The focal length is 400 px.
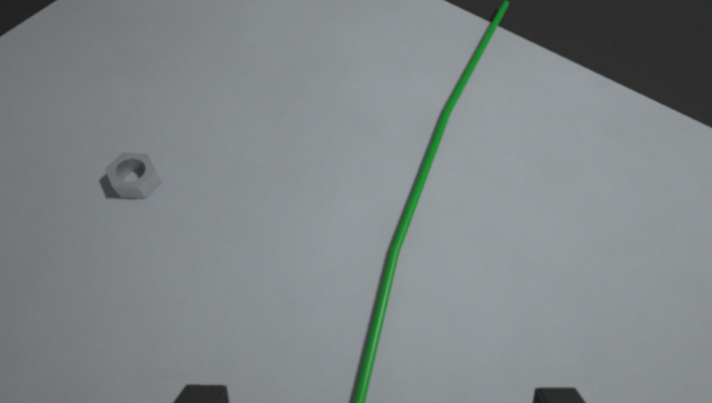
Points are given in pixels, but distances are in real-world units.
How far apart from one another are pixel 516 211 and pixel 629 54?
163 millimetres

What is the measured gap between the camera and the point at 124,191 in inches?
6.53

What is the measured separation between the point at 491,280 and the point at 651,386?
0.08 m

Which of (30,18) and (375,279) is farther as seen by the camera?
(30,18)

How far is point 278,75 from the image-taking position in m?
0.21

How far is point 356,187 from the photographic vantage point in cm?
18.5

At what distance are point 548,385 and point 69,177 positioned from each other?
8.22 inches

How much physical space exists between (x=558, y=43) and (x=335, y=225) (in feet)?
0.64

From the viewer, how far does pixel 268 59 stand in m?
0.22

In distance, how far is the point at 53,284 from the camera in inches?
5.97

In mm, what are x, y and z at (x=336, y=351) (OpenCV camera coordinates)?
(-7, 56, 150)

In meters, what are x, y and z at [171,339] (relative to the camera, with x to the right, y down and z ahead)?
(-0.065, 0.049, 0.146)

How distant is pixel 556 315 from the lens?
16.5 cm

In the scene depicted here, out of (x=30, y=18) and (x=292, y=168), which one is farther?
(x=30, y=18)

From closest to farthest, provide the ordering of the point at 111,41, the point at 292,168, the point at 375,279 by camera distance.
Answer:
1. the point at 375,279
2. the point at 292,168
3. the point at 111,41

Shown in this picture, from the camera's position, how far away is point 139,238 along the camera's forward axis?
0.535 ft

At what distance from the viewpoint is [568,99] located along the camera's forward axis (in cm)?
22.9
